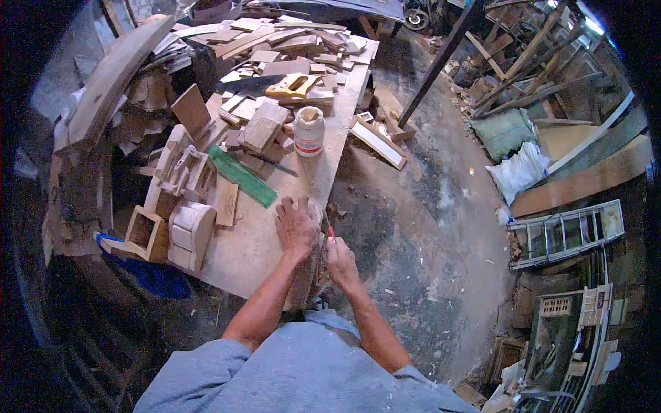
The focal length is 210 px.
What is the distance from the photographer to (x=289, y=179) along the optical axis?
21.02 inches

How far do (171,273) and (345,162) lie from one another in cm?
135.8

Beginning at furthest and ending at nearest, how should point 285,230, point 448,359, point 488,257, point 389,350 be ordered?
point 488,257, point 448,359, point 285,230, point 389,350

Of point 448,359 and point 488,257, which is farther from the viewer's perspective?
point 488,257

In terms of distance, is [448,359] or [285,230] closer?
[285,230]

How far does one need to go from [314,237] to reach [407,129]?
1.596m

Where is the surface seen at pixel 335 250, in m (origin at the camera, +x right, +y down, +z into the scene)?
(-0.001, 0.080, 0.453)

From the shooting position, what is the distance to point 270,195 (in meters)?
0.515

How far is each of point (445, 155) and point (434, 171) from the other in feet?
0.909

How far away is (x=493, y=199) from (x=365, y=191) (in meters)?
1.361

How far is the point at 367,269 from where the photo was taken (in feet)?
4.583

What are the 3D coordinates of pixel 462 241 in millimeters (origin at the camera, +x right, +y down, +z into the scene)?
(1060, 232, 1530)

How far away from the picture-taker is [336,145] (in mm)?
582

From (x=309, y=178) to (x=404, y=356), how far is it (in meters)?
0.472

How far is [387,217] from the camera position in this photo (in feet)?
5.006

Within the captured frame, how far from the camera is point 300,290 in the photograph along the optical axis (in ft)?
1.466

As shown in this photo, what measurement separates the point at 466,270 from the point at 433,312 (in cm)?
45.2

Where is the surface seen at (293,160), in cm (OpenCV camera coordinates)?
(-11.3, -14.1, 54.7)

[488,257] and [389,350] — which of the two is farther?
[488,257]

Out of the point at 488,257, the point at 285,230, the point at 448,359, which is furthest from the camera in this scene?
the point at 488,257

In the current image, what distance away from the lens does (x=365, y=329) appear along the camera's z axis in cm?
38.0

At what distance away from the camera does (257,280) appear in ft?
1.516

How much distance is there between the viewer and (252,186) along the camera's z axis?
51.0 cm
